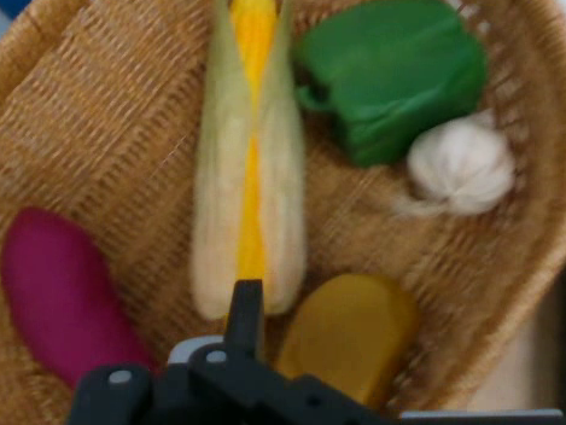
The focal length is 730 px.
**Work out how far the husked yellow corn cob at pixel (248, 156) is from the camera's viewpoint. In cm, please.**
That's 33.0 centimetres.

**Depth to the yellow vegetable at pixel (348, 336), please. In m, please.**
0.305 metres or so.

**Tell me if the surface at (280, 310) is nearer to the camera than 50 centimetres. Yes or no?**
yes

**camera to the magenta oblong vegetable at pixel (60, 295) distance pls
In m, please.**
About 0.344 metres.

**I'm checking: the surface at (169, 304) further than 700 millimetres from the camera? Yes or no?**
no

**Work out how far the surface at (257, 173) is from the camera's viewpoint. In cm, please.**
It's 32.8 centimetres away.

